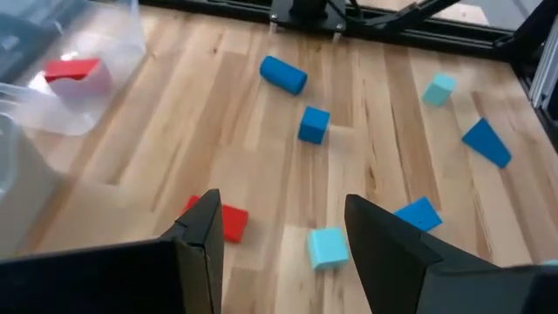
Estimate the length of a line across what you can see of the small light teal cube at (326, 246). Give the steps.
True size ≈ 3.4 cm
Edge pixels: (323, 228), (331, 267)
Apparent size = √((331 - 323)² + (267 - 228)²) = 40 px
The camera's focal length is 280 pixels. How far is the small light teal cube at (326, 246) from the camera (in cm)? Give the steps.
Distance from the camera = focal length × true size / apparent size = 280 × 3.4 / 40 = 23.8 cm
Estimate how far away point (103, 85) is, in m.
0.328
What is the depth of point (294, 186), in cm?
31.5
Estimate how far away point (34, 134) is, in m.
0.317
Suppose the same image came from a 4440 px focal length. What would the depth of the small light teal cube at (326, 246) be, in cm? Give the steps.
Distance from the camera = focal length × true size / apparent size = 4440 × 3.4 / 40 = 377.4 cm
